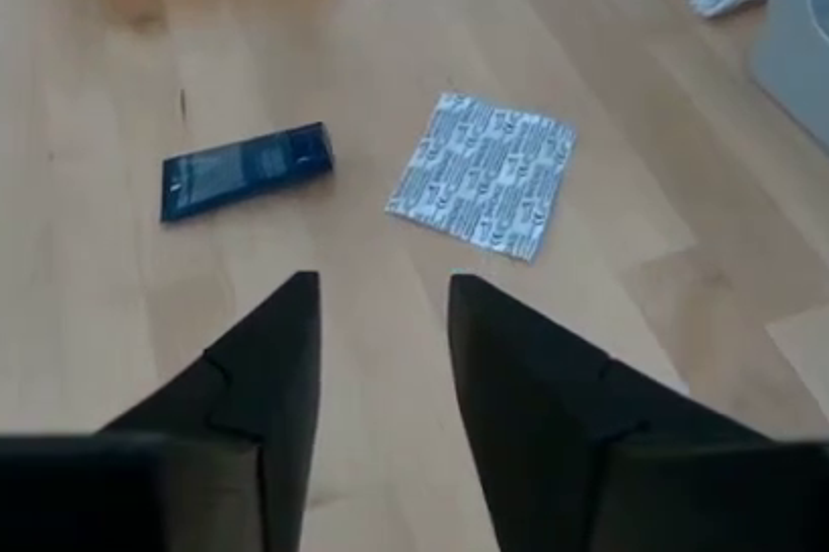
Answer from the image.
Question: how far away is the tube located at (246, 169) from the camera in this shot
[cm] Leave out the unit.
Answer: 37

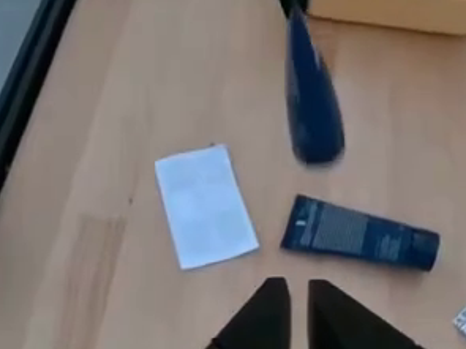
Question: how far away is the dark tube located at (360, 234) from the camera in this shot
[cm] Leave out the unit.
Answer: 35

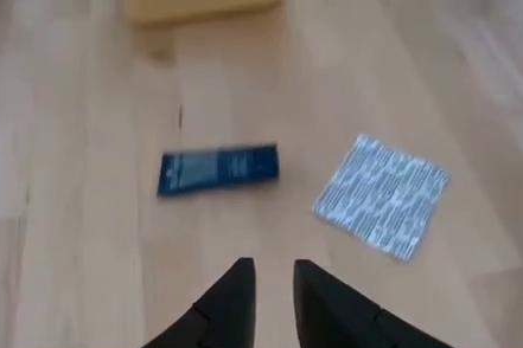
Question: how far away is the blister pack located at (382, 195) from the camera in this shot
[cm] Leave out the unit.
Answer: 31

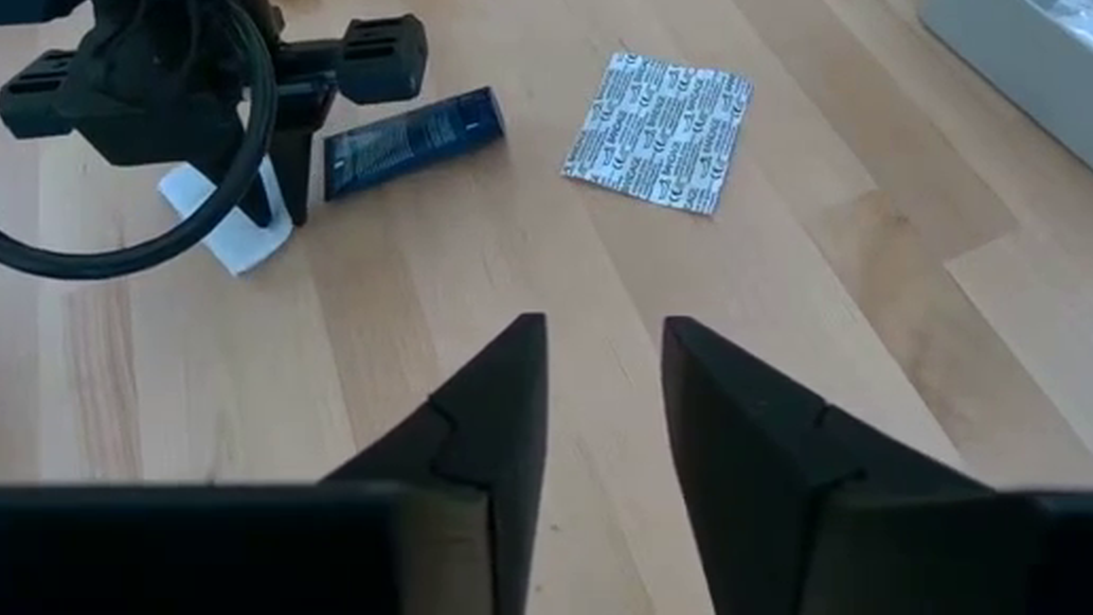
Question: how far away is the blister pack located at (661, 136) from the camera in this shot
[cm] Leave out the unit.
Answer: 37

